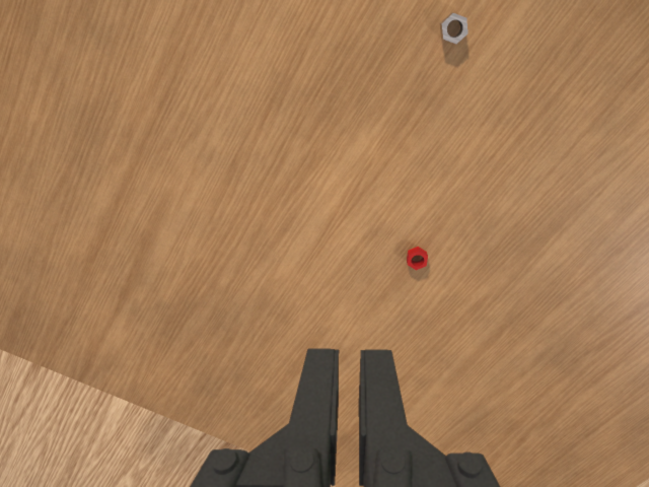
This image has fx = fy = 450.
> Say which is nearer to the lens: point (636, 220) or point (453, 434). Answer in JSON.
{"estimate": "point (636, 220)"}
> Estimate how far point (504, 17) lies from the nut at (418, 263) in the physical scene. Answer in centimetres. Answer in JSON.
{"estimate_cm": 15.1}
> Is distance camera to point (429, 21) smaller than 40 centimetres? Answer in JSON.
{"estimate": true}
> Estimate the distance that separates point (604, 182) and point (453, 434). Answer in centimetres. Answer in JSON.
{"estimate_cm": 23.8}
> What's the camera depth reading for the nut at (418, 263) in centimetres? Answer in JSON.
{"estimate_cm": 29.6}
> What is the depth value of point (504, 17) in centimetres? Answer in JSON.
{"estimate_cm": 22.8}
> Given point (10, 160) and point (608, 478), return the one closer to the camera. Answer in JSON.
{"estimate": "point (10, 160)"}
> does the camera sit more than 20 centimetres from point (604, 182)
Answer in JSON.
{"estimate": true}
